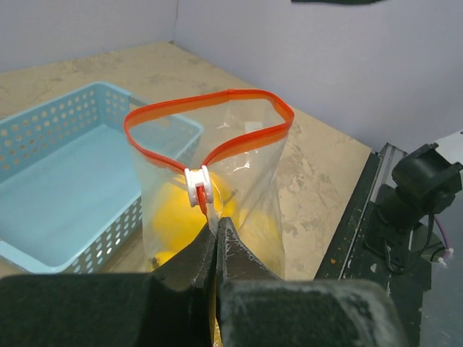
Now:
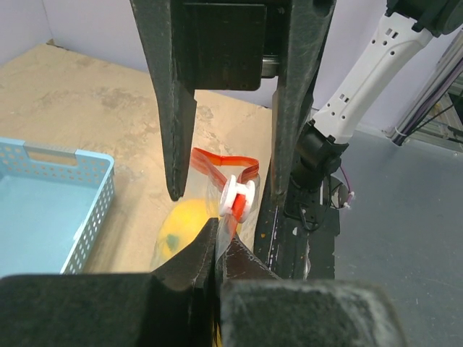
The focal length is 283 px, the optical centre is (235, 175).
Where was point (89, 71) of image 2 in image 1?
[196, 68]
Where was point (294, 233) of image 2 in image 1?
[373, 269]
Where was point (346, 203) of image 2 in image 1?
[441, 259]
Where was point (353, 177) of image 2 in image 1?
[451, 235]
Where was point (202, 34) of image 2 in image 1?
moved
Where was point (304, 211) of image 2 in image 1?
[389, 248]
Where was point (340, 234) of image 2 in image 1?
[430, 290]
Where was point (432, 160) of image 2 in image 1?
out of view
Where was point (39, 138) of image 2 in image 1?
hidden
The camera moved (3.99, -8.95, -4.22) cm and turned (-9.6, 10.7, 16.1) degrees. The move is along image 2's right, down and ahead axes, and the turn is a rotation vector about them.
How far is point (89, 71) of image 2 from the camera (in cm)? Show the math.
In image 1: (196, 68)
Lens distortion: small
Corrected for the turn = (196, 68) rotated by (9.6, -10.7, -16.1) degrees = (95, 28)
Disparity in y = 28 − 71 = -43 px
Pixels from centre = 28 − 175 = -147 px
Depth = (focal length × move down − pixels from centre × move ahead) / disparity = (283 × (-8.95) − (-147) × (-4.22)) / (-43) = (-2532.85 − 620.34) / (-43) = -3153.19 / (-43) = 73.3 cm
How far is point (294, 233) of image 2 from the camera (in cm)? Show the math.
In image 1: (373, 269)
Lens distortion: small
Corrected for the turn = (373, 269) rotated by (9.6, -10.7, -16.1) degrees = (322, 184)
Disparity in y = 184 − 233 = -49 px
Pixels from centre = 184 − 175 = 9 px
Depth = (focal length × move down − pixels from centre × move ahead) / disparity = (283 × (-8.95) − 9 × (-4.22)) / (-49) = (-2532.85 − (-37.98)) / (-49) = -2494.87 / (-49) = 50.9 cm
